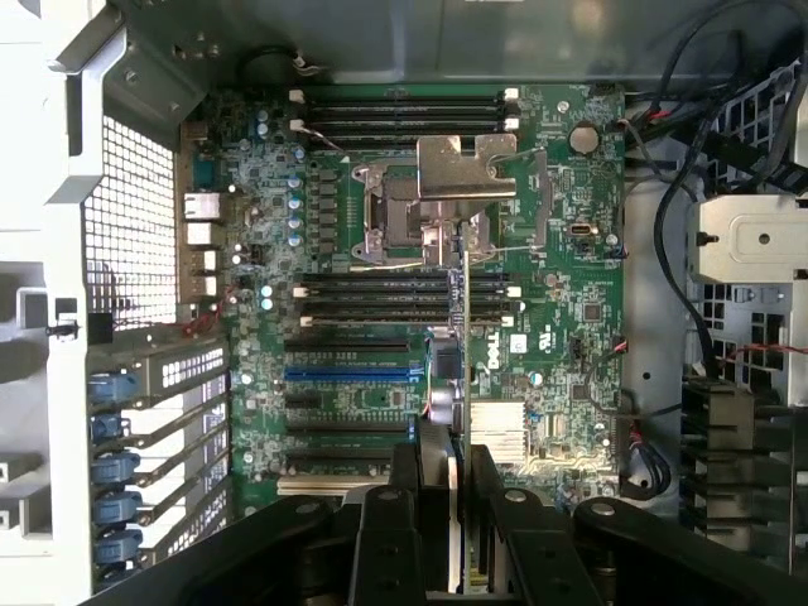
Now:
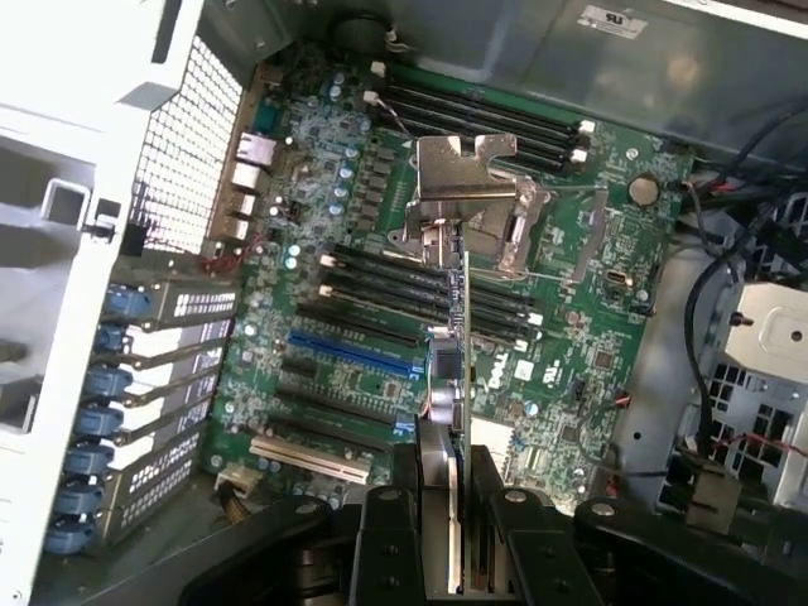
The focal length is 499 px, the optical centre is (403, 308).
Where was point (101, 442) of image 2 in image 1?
[126, 527]
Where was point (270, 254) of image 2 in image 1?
[245, 301]
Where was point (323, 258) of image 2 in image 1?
[296, 290]
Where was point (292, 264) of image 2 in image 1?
[268, 305]
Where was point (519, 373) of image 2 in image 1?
[514, 347]
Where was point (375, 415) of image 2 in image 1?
[388, 427]
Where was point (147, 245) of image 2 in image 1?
[117, 328]
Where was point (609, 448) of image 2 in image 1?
[622, 395]
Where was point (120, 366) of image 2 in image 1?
[125, 450]
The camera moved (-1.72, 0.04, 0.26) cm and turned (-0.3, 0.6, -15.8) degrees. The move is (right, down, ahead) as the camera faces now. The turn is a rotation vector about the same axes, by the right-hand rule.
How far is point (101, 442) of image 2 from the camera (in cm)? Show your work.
In image 1: (126, 527)
Lens distortion: small
Without the rotation = (126, 527) rotated by (0.3, -0.6, 15.8) degrees = (71, 441)
Parallax in x = 71 − 101 = -30 px
Pixels from centre = 71 − 403 = -332 px
Depth = (focal length × move right − pixels from centre × move ahead) ÷ parallax = (499 × (-1.72) − (-332) × 0.26) ÷ (-30) = (-858.28 − (-86.32)) ÷ (-30) = -771.96 ÷ (-30) = 25.7 cm
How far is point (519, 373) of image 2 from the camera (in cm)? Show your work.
In image 1: (514, 347)
Lens distortion: small
Without the rotation = (514, 347) rotated by (0.3, -0.6, 15.8) degrees = (494, 372)
Parallax in x = 494 − 519 = -25 px
Pixels from centre = 494 − 403 = 91 px
Depth = (focal length × move right − pixels from centre × move ahead) ÷ parallax = (499 × (-1.72) − 91 × 0.26) ÷ (-25) = (-858.28 − 23.66) ÷ (-25) = -881.94 ÷ (-25) = 35.3 cm
